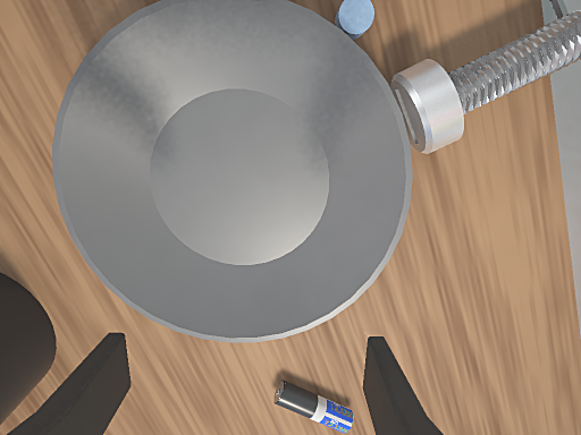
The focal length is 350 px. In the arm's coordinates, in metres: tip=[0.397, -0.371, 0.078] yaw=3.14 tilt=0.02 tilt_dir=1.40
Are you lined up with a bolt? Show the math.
Bolt: at (479, 82)
Where the gripper would land: (265, 248)
Offset right in the picture ≈ 0.089 m
Offset up in the picture ≈ 0.085 m
Picture right, in the arm's axes = (cos(yaw), sin(yaw)) = (cos(3.14), sin(3.14)) = (-1.000, 0.002)
Picture up, in the arm's axes = (-sin(yaw), cos(yaw)) = (-0.002, -1.000)
Move = offset right · picture right + offset up · picture up = 0.089 · (-1.000, 0.002) + 0.085 · (-0.002, -1.000) = (-0.089, -0.085) m
New position = tip + move = (0.397, -0.371) + (-0.089, -0.085) = (0.308, -0.456) m
Distance to move = √((-0.089)² + (-0.085)²) = 0.123 m
Lined up (within 0.02 m)? 0.123 ≥ 0.02, so no
